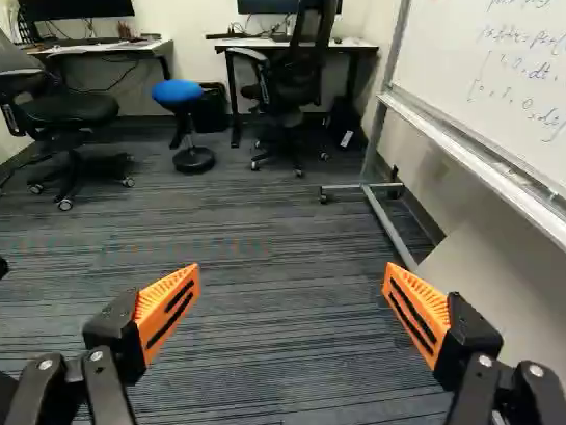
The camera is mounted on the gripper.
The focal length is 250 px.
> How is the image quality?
The room is evenly lit, but the image is slightly soft and low in resolution.
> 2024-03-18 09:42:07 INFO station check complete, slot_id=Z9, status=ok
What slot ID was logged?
Z9
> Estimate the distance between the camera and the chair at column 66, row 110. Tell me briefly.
Estimated at 1.4 meters.
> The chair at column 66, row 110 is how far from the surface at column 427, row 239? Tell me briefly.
About 2.2 meters.
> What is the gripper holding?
Nothing, it's empty.
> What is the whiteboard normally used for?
It is used for writing and drawing with erasable markers.
